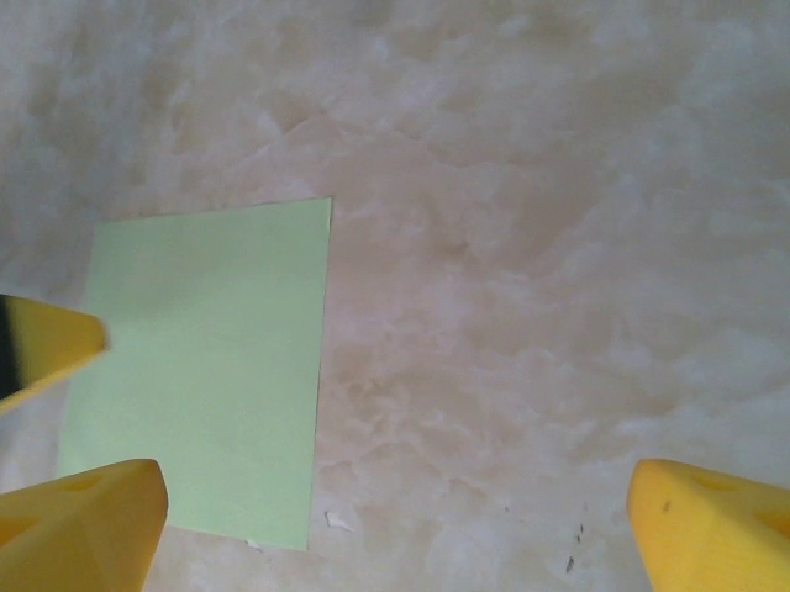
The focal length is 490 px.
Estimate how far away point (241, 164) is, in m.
0.317
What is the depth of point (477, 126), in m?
0.263
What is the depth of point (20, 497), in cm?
7.4
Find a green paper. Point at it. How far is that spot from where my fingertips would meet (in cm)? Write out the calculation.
Where the fingertips would meet: pixel (398, 484), depth ≈ 9.3 cm
Green paper: pixel (206, 299), depth ≈ 30.6 cm
Ahead = object depth - fingertip depth = 30.6 - 9.3 = 21.3 cm
Right of the fingertips ≈ -12.0 cm
Down from the fingertips ≈ -3.7 cm
Distance = sqrt(ahead^2 + right^2 + down^2) = sqrt(21.3^2 + (-12.0)^2 + (-3.7)^2) = 24.7 cm
